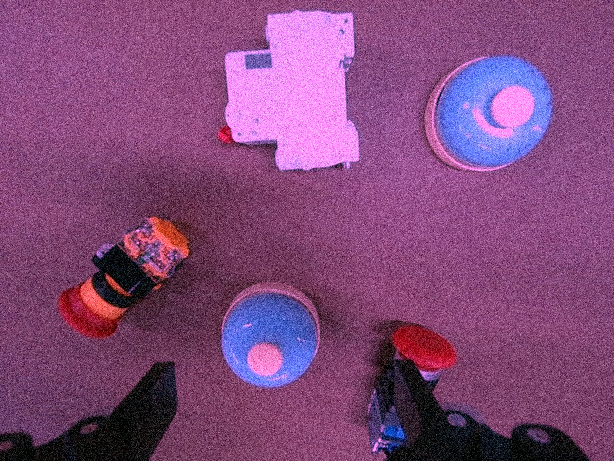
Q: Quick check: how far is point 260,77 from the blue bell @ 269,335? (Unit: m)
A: 0.139 m
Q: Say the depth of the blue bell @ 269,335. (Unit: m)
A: 0.211 m
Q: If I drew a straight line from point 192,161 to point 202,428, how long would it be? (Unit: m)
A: 0.188 m
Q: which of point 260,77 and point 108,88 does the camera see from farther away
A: point 108,88
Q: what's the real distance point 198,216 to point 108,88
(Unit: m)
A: 0.093 m
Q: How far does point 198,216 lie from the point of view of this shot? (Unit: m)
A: 0.235 m
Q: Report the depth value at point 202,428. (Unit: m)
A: 0.264 m
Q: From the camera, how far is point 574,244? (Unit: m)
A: 0.237 m
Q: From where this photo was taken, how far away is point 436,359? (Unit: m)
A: 0.210 m
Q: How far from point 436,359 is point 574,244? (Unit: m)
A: 0.121 m
